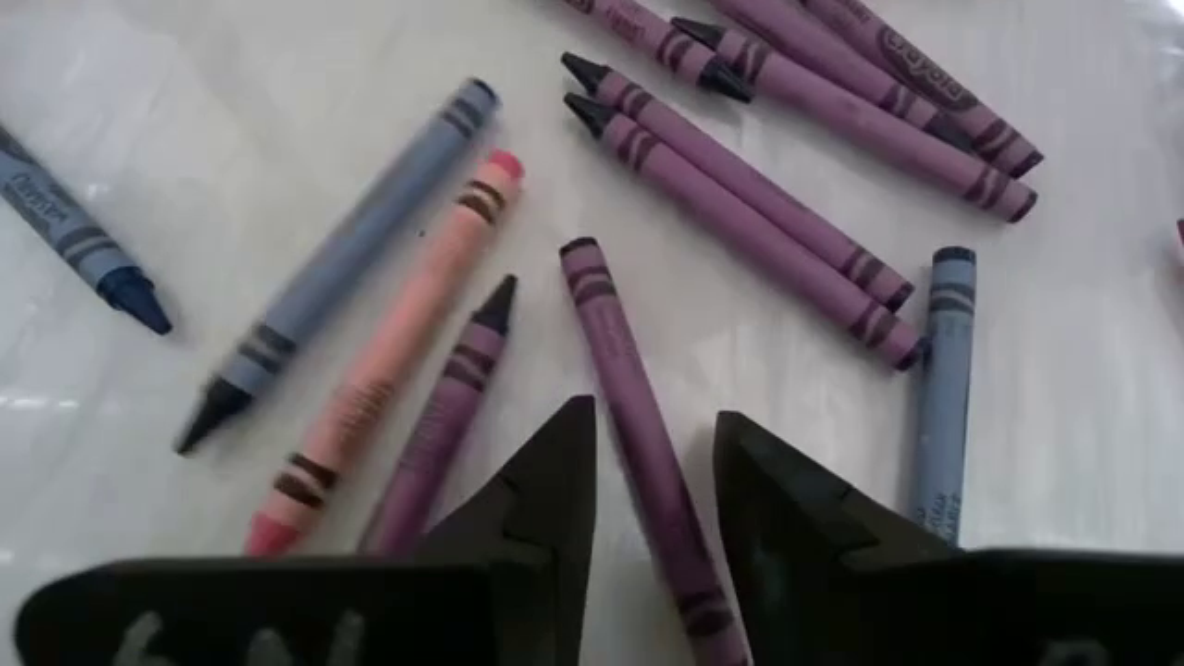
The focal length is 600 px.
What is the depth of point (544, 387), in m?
0.113
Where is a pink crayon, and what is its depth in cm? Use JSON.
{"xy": [383, 363], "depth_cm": 10.9}
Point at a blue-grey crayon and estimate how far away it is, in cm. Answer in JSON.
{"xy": [938, 463], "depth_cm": 11.0}
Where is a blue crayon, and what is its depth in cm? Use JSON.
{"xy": [319, 287], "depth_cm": 11.2}
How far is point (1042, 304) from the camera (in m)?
0.130
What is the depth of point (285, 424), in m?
0.108
